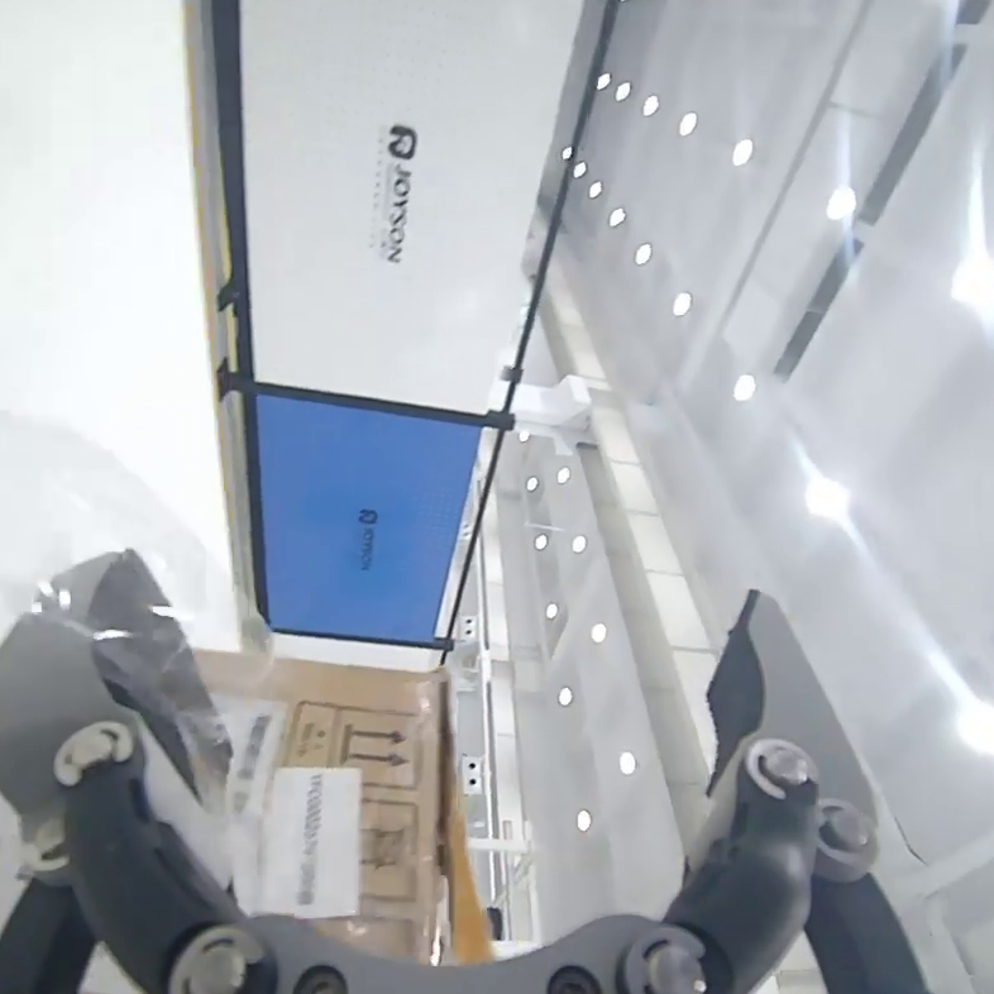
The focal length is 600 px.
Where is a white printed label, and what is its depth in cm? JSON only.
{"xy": [315, 809], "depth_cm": 22.3}
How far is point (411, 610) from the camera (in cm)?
317.3
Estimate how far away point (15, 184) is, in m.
0.187
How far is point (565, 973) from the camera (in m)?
0.063
